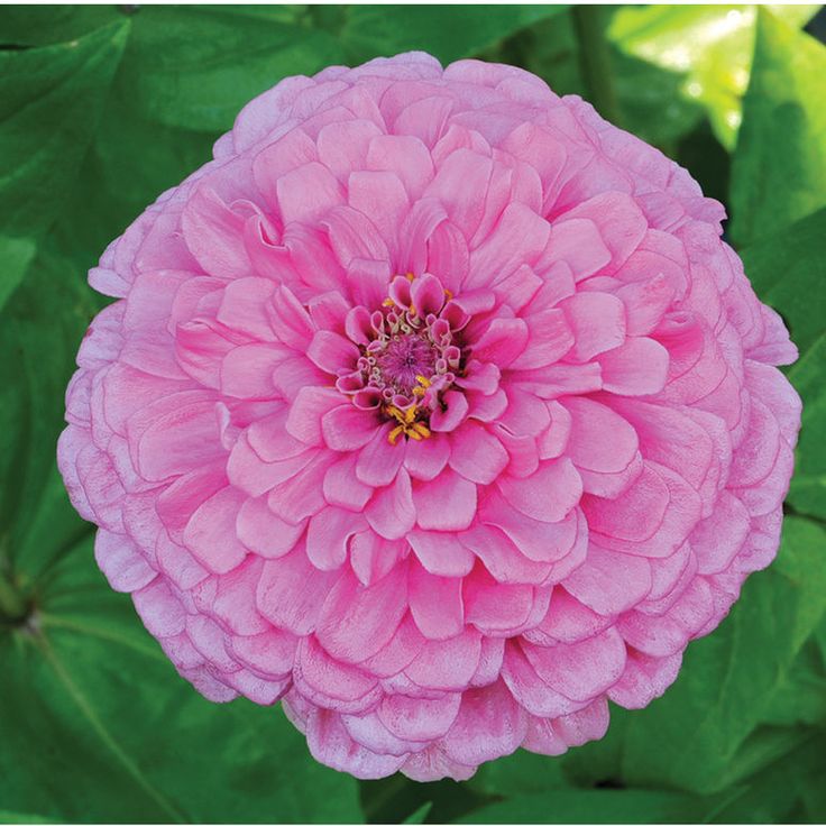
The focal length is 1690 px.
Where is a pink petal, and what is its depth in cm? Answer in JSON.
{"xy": [363, 615], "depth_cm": 23.8}
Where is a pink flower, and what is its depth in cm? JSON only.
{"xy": [429, 418], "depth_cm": 25.2}
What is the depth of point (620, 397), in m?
0.243
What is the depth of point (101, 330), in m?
0.261
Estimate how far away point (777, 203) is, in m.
0.340
